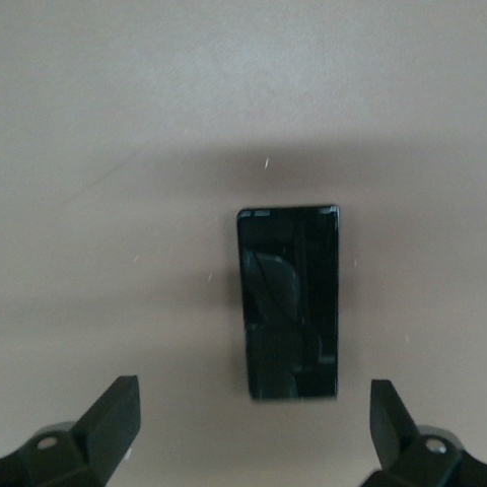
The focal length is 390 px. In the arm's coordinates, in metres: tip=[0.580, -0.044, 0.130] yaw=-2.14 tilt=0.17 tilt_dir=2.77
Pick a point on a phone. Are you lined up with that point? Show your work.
Phone: at (288, 300)
Spot straight below the gripper: (261, 282)
Error right in the image: about 0.019 m
Error up in the image: about -0.015 m
Image right, in the arm's axes = (cos(yaw), sin(yaw)) = (cos(-2.14), sin(-2.14)) = (-0.539, -0.842)
Image up, in the arm's axes = (-sin(yaw), cos(yaw)) = (0.842, -0.539)
Move = error right * image right + error up * image up = 0.019 * (-0.539, -0.842) + (-0.015) * (0.842, -0.539) = (-0.023, -0.008) m
New position = tip + move = (0.580, -0.044) + (-0.023, -0.008) = (0.557, -0.052) m
Distance to move = sqrt((-0.023)^2 + (-0.008)^2) = 0.024 m
Lined up (within 0.02 m)? 0.024 >= 0.02, so no
